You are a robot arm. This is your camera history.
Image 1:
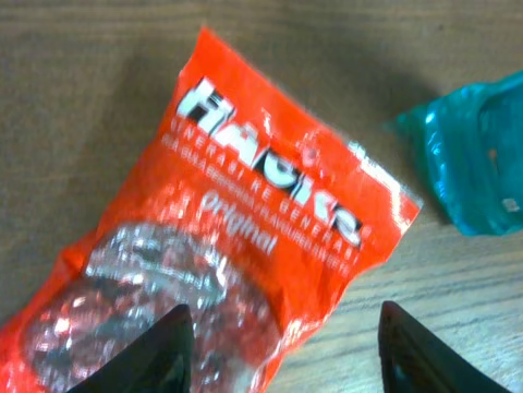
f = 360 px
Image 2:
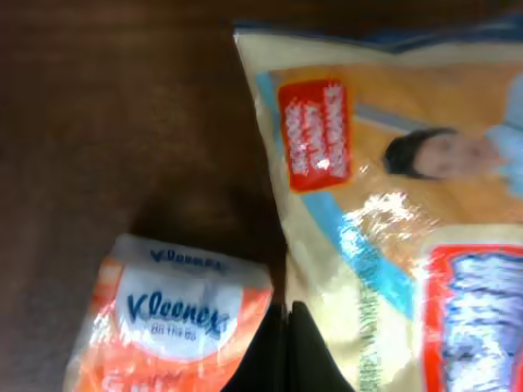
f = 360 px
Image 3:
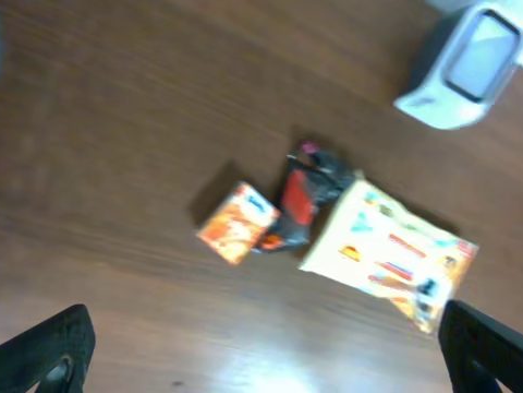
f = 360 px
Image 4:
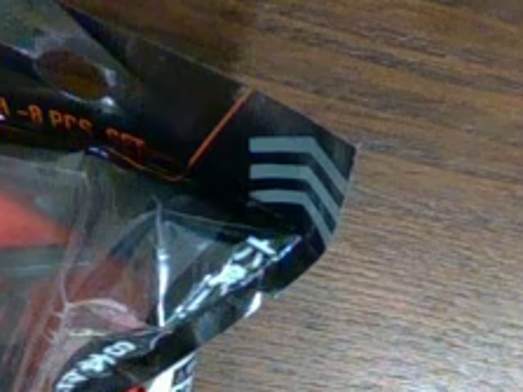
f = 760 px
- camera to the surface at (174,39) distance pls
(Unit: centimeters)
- roughly 12.2 centimetres
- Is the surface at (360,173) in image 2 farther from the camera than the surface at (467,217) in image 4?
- no
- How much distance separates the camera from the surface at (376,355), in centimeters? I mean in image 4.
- roughly 14.5 centimetres
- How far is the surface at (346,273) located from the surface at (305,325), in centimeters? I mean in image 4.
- roughly 1.3 centimetres
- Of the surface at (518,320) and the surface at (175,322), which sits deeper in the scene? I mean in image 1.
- the surface at (518,320)
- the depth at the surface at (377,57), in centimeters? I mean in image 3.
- roughly 43.5 centimetres
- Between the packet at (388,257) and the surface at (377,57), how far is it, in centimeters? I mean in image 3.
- roughly 24.6 centimetres
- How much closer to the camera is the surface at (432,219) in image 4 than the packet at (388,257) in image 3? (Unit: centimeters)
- 29.0 centimetres
